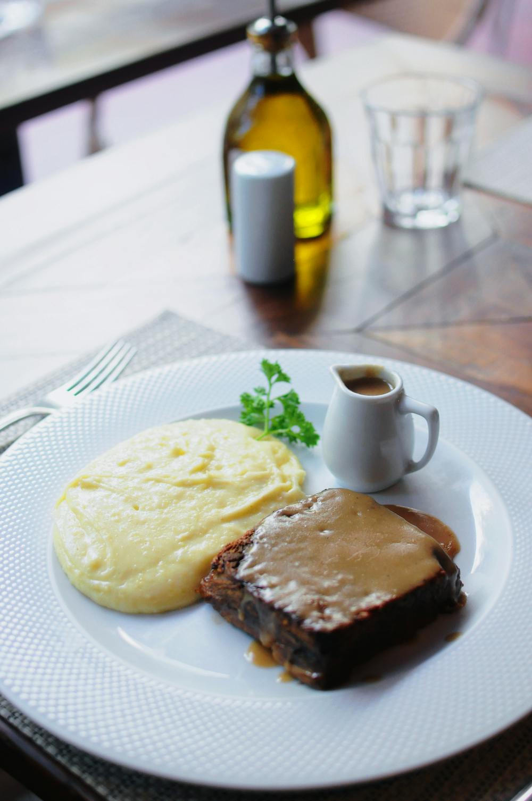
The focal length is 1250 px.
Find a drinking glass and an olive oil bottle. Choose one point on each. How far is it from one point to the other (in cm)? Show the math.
Drinking glass: at (421, 145), depth: about 88.9 cm
Olive oil bottle: at (283, 125), depth: about 85.6 cm
Difference across the image: about 9.9 cm
Depth difference = 88.9 - 85.6 = 3.3 cm
Total distance = sqrt(difference across the image^2 + depth difference^2) = sqrt(9.9^2 + 3.3^2) = 10.4 cm
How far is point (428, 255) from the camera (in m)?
0.877
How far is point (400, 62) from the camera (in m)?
1.137
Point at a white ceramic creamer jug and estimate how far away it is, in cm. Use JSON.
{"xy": [373, 428], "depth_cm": 66.5}
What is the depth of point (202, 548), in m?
0.632
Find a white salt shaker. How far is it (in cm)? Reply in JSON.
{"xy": [263, 216], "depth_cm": 82.6}
